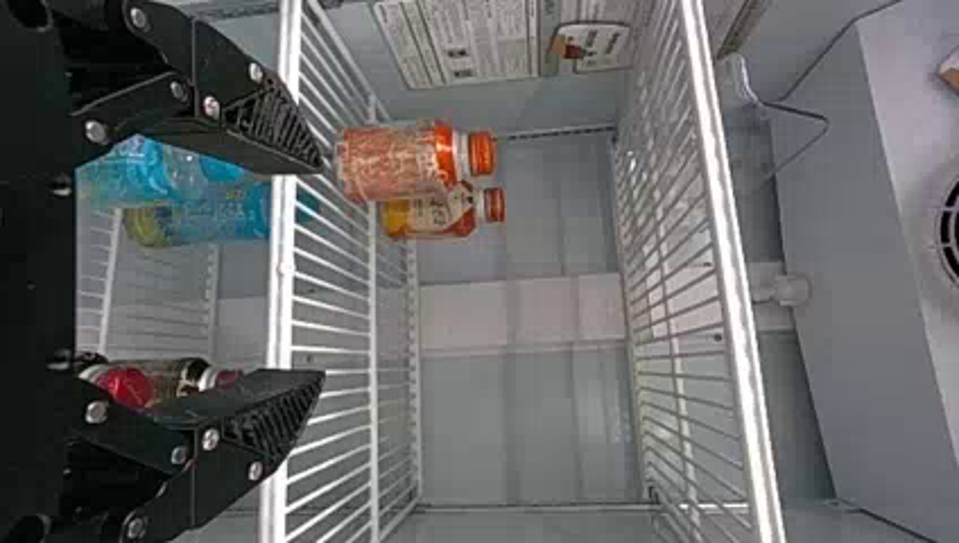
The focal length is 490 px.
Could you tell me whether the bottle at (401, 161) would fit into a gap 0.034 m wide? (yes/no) No.
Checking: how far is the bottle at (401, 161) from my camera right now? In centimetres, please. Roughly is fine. 40 cm.
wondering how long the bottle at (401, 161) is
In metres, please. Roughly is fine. 0.13 m.
